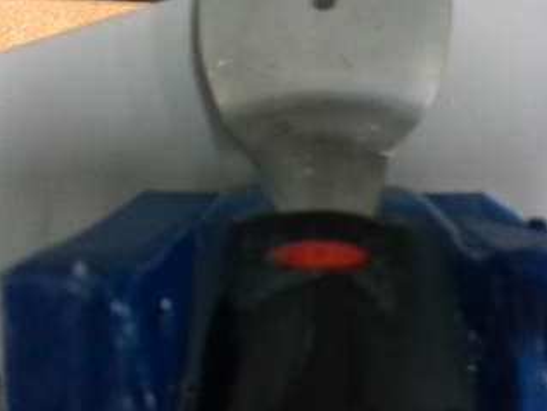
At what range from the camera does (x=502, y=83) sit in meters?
0.097

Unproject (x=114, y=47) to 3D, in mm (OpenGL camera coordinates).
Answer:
(-31, 31, -103)

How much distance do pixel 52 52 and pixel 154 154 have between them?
0.094ft

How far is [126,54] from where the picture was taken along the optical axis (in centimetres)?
10.3

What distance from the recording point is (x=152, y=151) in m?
0.100

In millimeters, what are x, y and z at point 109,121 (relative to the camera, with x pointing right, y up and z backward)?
(-31, 16, -100)

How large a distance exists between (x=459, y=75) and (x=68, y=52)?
7.5 centimetres

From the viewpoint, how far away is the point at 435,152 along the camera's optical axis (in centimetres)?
9.7

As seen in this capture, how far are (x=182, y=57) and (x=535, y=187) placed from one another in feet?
0.228

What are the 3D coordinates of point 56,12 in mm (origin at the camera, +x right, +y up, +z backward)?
(-157, 139, -387)

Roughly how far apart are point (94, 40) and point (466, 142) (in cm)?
7.3

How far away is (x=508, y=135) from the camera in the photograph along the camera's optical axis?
0.312 ft

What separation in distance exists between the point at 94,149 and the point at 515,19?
0.083 meters

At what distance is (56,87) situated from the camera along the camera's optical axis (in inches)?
4.01

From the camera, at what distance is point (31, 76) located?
0.103 meters

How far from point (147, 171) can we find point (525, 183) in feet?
0.225

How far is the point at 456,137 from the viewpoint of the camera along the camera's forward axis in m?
0.096

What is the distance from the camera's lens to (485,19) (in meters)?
0.100
